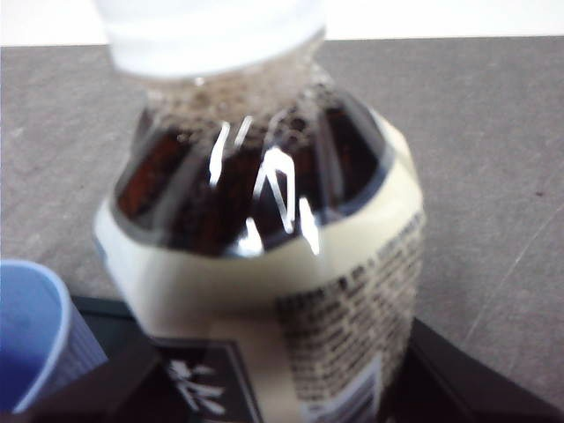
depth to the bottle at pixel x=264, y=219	6.0 cm
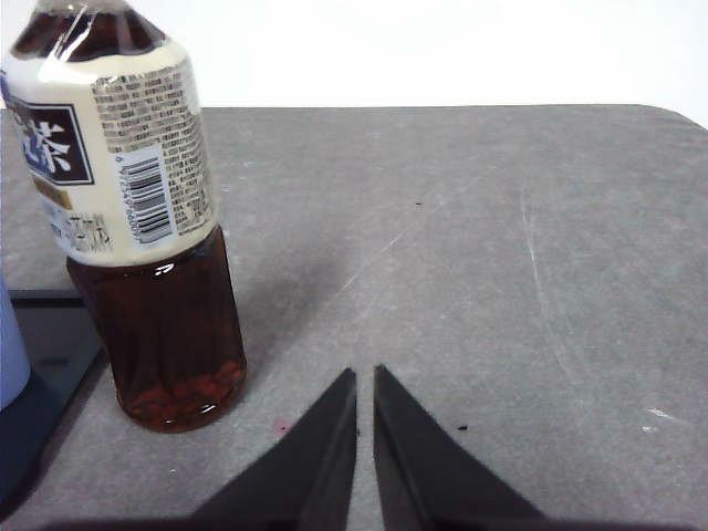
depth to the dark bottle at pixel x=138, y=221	18.3 cm
